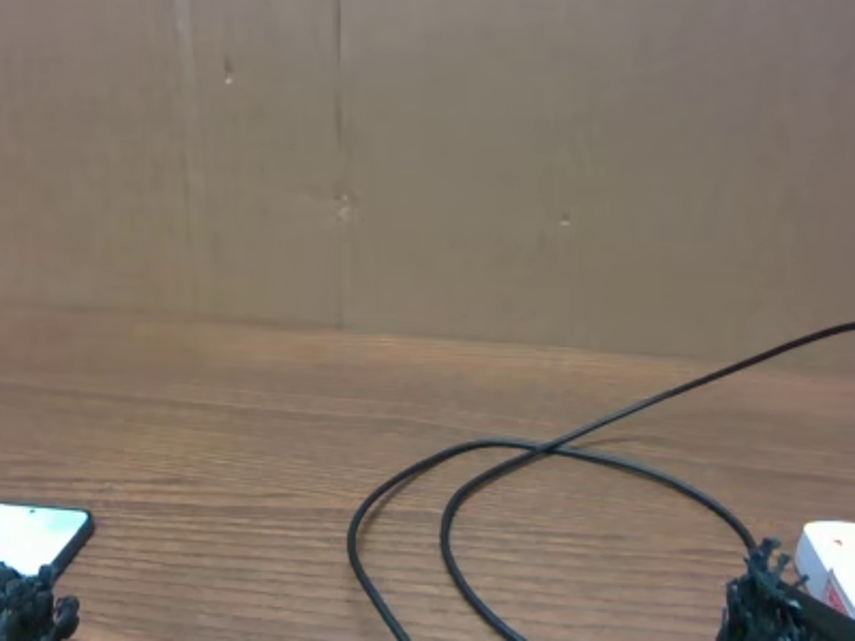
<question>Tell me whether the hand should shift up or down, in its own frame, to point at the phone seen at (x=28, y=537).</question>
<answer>down</answer>
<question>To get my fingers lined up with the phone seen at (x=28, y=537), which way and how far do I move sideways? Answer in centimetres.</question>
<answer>left by 20.0 centimetres</answer>
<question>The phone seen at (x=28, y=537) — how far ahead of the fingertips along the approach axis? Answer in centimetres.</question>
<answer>22.8 centimetres</answer>
